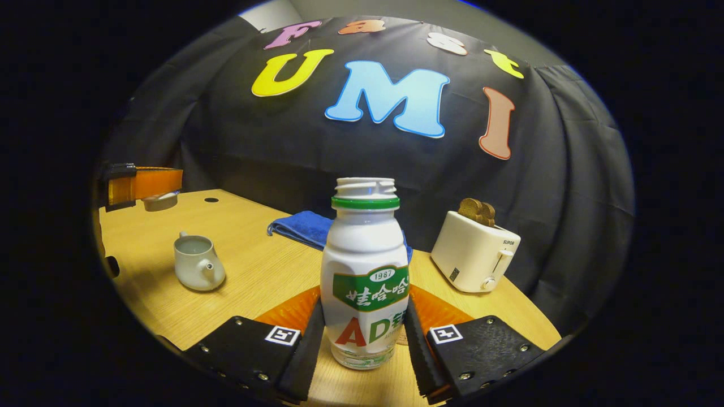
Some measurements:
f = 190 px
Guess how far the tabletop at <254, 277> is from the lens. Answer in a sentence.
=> The z-distance from the camera to the tabletop at <254, 277> is 24.0 centimeters.
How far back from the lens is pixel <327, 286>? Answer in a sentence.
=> Pixel <327, 286> has a depth from the camera of 9.2 centimeters.
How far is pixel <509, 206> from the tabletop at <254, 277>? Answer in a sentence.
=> The vector from pixel <509, 206> to the tabletop at <254, 277> has a length of 72.3 centimeters.
